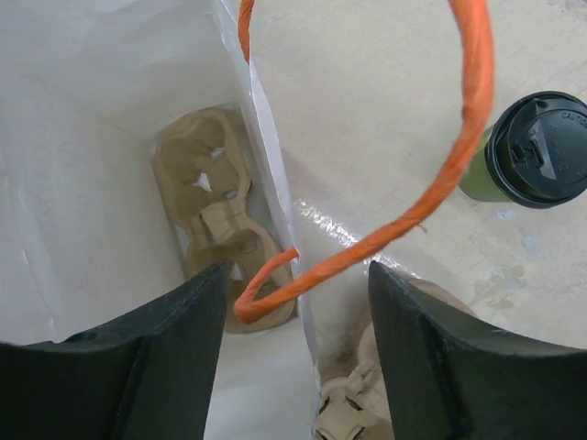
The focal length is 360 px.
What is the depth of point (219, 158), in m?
0.388
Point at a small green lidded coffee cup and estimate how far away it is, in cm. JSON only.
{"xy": [527, 150], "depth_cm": 27.5}
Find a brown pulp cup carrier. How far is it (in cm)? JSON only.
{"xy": [215, 205], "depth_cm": 32.9}
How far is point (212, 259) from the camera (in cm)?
35.5
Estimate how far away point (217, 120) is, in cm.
33.3
